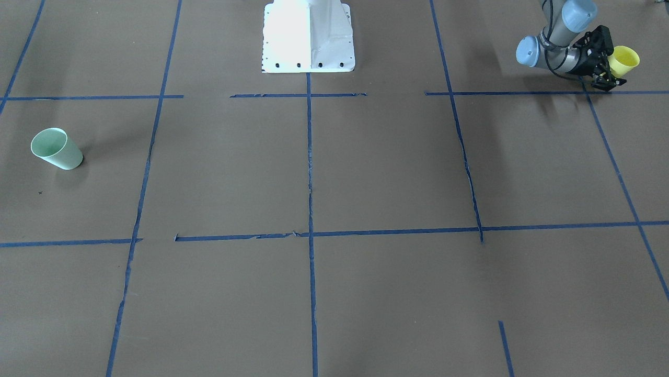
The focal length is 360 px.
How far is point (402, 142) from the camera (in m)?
0.95
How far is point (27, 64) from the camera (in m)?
0.99
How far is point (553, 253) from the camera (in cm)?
84.5
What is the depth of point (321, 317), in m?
0.76
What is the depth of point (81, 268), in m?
0.78
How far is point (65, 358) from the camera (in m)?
0.71
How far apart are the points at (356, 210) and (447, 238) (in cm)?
22.4
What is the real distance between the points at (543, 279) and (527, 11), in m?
0.88
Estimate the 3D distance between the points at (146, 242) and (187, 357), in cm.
26.9
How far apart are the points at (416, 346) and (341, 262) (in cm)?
23.4
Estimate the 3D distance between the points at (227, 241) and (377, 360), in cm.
41.3
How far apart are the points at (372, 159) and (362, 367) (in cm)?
47.8
